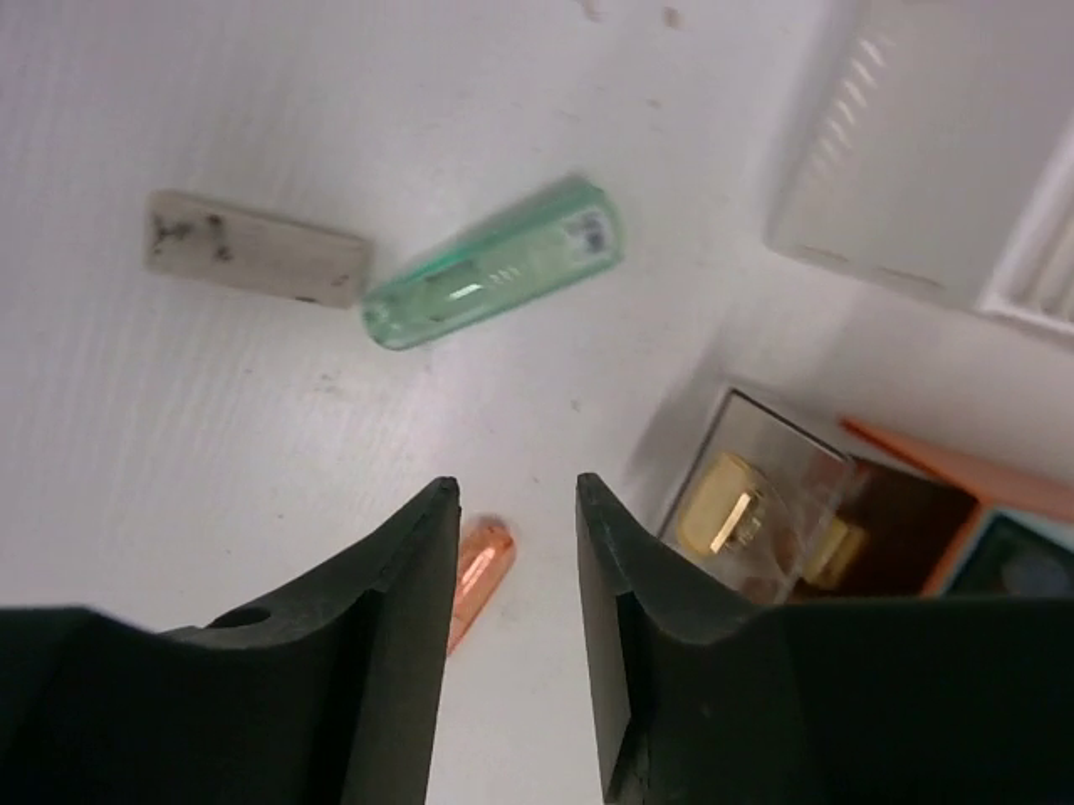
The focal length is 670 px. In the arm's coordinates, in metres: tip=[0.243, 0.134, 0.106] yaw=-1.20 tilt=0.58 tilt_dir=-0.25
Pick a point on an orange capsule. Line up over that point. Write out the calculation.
Orange capsule: pixel (474, 571)
Going straight down, the gripper lands at: (435, 370)
Error right in the picture ≈ 0.006 m
Error up in the picture ≈ -0.076 m
Picture right, in the arm's axes = (cos(yaw), sin(yaw)) = (cos(-1.20), sin(-1.20)) = (0.362, -0.932)
Picture up, in the arm's axes = (-sin(yaw), cos(yaw)) = (0.932, 0.362)
Move = error right * picture right + error up * picture up = 0.006 * (0.362, -0.932) + (-0.076) * (0.932, 0.362) = (-0.069, -0.033) m
Target = tip + move = (0.243, 0.134) + (-0.069, -0.033) = (0.174, 0.101) m
Distance to move = sqrt((-0.069)^2 + (-0.033)^2) = 0.076 m
Lined up already (within 0.02 m)? 0.076 >= 0.02, so no
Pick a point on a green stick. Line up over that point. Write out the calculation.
Green stick: pixel (489, 264)
Going straight down, the gripper lands at: (435, 370)
Error right in the picture ≈ 0.016 m
Error up in the picture ≈ 0.037 m
Picture right, in the arm's axes = (cos(yaw), sin(yaw)) = (cos(-1.20), sin(-1.20)) = (0.362, -0.932)
Picture up, in the arm's axes = (-sin(yaw), cos(yaw)) = (0.932, 0.362)
Move = error right * picture right + error up * picture up = 0.016 * (0.362, -0.932) + 0.037 * (0.932, 0.362) = (0.040, -0.002) m
Target = tip + move = (0.243, 0.134) + (0.040, -0.002) = (0.283, 0.132) m
Distance to move = sqrt(0.040^2 + (-0.002)^2) = 0.040 m
Lined up already (within 0.02 m)? 0.040 >= 0.02, so no
